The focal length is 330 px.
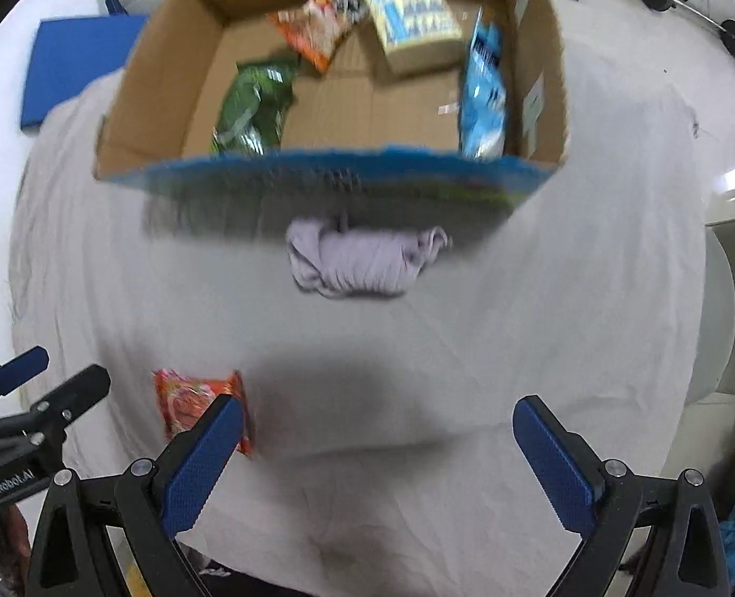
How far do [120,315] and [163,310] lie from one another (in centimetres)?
8.7

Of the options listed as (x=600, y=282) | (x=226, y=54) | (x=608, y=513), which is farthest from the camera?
(x=226, y=54)

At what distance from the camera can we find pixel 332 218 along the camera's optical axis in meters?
0.25

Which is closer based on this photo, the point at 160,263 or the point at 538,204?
the point at 538,204

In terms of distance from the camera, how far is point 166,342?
0.948ft

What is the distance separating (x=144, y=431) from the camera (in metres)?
0.30

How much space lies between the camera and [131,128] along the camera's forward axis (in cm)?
21.3

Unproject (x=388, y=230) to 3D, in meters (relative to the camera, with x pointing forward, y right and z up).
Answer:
(0.240, 0.015, 0.051)

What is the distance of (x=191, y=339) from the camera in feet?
0.92

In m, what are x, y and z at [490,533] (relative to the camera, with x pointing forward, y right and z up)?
(0.231, 0.114, -0.223)

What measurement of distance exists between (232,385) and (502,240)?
0.25 m

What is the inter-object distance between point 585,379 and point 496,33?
0.969 feet

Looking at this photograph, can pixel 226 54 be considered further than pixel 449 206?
Yes

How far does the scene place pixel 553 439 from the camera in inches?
2.94

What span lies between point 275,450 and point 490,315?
221 mm

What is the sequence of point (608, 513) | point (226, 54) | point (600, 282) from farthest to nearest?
point (226, 54) → point (600, 282) → point (608, 513)

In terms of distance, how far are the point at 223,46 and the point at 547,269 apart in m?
0.42

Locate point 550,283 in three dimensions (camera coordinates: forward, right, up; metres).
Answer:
(0.218, 0.139, 0.012)

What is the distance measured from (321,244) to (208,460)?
0.17 meters

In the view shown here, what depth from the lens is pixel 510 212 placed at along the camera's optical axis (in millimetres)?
222

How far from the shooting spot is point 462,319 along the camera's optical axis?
0.764 feet

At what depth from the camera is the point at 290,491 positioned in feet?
0.88

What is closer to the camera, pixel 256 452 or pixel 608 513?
pixel 608 513
